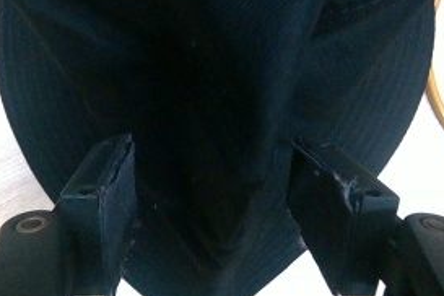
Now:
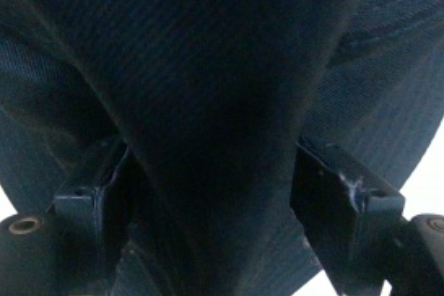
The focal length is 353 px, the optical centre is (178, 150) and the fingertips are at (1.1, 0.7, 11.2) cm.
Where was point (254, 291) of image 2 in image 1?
[245, 269]
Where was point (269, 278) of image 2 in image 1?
[259, 256]
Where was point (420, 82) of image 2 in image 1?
[399, 57]
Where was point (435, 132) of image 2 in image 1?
[413, 112]
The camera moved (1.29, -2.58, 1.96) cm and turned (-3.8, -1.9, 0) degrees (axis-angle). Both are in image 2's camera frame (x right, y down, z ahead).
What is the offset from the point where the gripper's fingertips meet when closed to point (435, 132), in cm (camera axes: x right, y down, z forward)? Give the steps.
Same point in image 1: (413, 112)
Lens distortion: small
Without the rotation = (413, 112) rotated by (3.8, 1.9, 0) degrees = (433, 87)
Parallax in y = 87 − 132 = -45 px
Pixels from centre = 87 − 150 = -63 px
Depth = (focal length × move down − pixels from centre × move ahead) / parallax = (353 × (-2.58) − (-63) × 1.96) / (-45) = (-910.74 − (-123.48)) / (-45) = -787.26 / (-45) = 17.5 cm
Right of the camera = (x − centre x) × depth / focal length = (435 − 178) × 17.5 / 353 = 12.7 cm
Down from the camera = (y − centre y) × depth / focal length = (132 − 150) × 17.5 / 353 = -0.9 cm
From the fingertips = (right, down, depth) − fingertips = (12.7, -0.9, 17.5) − (1.1, 0.7, 11.2) = (11.6, -1.6, 6.3) cm
Between the fingers? no
